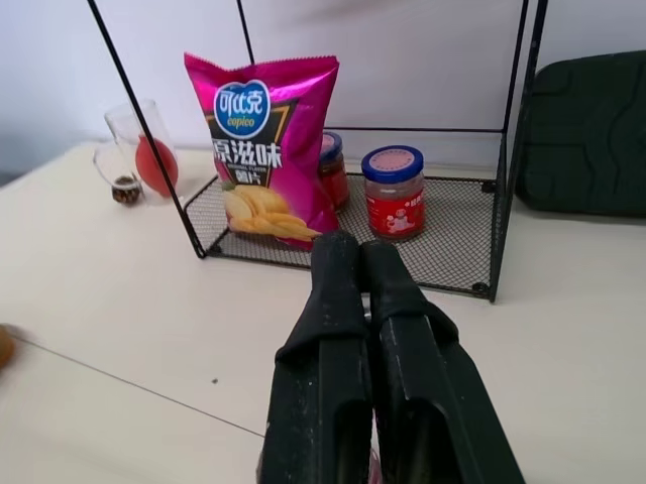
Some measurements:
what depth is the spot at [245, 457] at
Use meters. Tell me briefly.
Estimated at 0.256 m.

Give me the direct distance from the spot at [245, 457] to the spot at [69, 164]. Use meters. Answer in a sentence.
The distance is about 0.665 m.

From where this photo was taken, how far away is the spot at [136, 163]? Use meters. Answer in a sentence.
It's about 0.509 m away.

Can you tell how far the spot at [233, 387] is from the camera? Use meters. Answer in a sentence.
It's about 0.298 m away.

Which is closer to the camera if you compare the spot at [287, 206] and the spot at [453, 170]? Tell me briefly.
the spot at [287, 206]

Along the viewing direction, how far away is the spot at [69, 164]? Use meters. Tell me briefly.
0.708 m from the camera.

